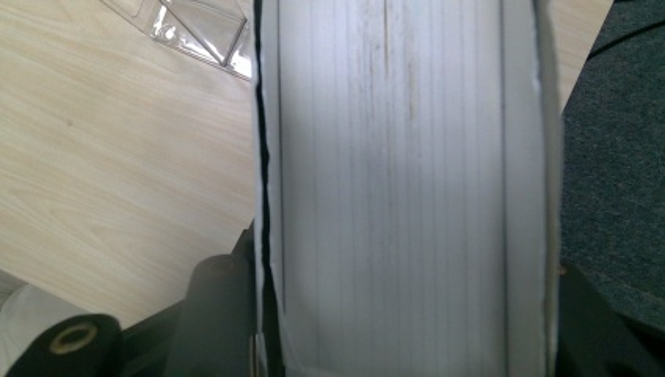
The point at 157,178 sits three hundred five millimetres from the camera.
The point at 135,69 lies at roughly three hundred five millimetres from the camera.
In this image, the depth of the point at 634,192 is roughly nine hundred nineteen millimetres.
